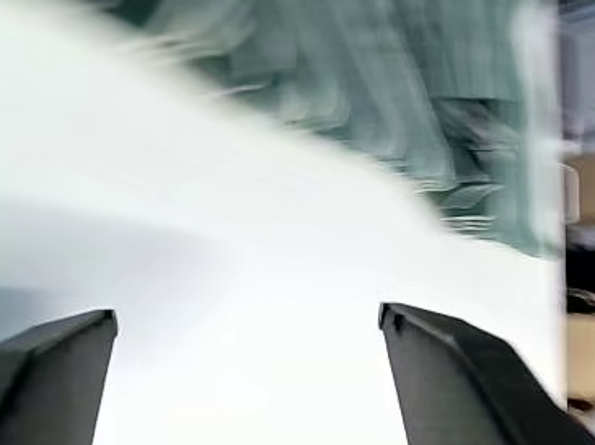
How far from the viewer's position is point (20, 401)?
6.1cm

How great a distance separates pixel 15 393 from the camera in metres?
0.061

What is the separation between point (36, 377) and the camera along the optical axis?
0.066m

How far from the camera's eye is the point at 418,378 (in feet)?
0.283

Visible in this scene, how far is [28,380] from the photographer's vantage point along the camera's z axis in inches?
2.53

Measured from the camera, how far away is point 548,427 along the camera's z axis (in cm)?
5.9

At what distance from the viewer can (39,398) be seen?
0.066 metres

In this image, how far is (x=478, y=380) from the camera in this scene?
2.57 inches
